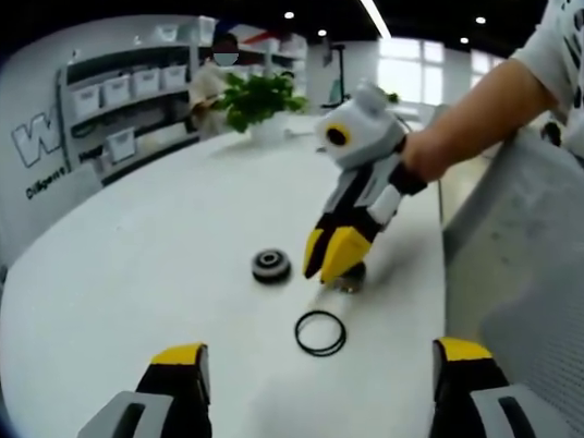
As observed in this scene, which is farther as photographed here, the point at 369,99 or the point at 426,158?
the point at 426,158

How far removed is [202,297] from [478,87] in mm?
416

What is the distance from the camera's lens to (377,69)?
13.634 feet

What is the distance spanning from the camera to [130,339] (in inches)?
7.15

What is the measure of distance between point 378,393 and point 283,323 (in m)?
0.106

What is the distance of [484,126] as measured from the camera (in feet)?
0.615

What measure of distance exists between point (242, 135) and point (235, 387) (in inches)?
49.27

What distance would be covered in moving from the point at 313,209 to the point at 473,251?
0.258m

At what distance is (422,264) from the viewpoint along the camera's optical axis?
0.242 meters

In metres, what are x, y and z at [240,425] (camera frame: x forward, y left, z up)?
(0.115, 0.044, -0.147)

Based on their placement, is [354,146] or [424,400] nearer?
[424,400]

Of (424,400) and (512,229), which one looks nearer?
(424,400)

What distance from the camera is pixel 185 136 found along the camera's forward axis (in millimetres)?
2366

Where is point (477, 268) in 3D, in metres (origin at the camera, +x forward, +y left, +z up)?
(0.221, -0.235, -0.059)

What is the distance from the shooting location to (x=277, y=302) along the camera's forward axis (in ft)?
0.725

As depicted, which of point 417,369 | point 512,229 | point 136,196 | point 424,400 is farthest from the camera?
point 136,196

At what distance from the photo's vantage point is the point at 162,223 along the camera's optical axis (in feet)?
1.313

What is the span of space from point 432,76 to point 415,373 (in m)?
5.574

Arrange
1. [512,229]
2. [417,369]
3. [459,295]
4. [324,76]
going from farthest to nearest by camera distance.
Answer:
1. [324,76]
2. [459,295]
3. [512,229]
4. [417,369]

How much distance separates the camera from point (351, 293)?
22.0 cm

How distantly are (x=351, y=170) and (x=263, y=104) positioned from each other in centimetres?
65.4

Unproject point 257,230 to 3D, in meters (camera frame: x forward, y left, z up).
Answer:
(0.343, 0.051, -0.017)

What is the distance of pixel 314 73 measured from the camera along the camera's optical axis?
466.2 cm
